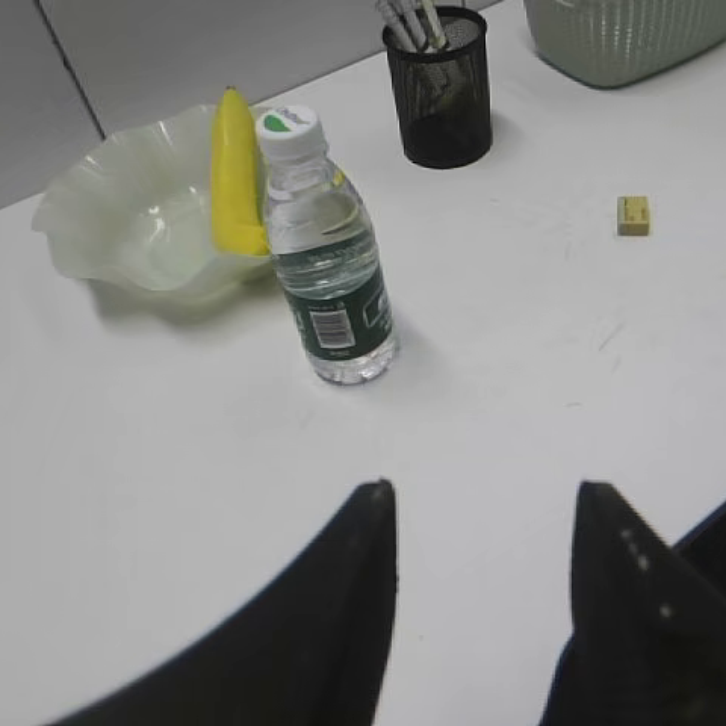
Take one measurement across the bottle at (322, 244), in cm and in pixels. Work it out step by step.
Actual span ≈ 5.4 cm
Opposite edges: (273, 255), (372, 234)
Apparent span = √((372 − 273)² + (255 − 234)²) = 101 px
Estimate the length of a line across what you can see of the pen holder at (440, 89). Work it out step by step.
Actual span ≈ 7.4 cm
Opposite edges: (395, 97), (487, 79)
Apparent span = √((487 − 395)² + (97 − 79)²) = 94 px
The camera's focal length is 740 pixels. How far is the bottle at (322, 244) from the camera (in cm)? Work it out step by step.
Depth = focal length × actual span ÷ apparent span = 740 × 5.4 ÷ 101 = 39.6 cm
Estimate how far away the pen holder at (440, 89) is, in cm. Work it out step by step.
Depth = focal length × actual span ÷ apparent span = 740 × 7.4 ÷ 94 = 58.3 cm
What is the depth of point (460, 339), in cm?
48.6
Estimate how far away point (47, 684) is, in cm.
35.5
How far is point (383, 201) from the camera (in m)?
0.597
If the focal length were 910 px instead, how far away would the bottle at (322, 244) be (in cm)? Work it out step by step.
Depth = focal length × actual span ÷ apparent span = 910 × 5.4 ÷ 101 = 48.7 cm
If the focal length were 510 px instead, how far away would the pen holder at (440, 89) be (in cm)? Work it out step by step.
Depth = focal length × actual span ÷ apparent span = 510 × 7.4 ÷ 94 = 40.1 cm
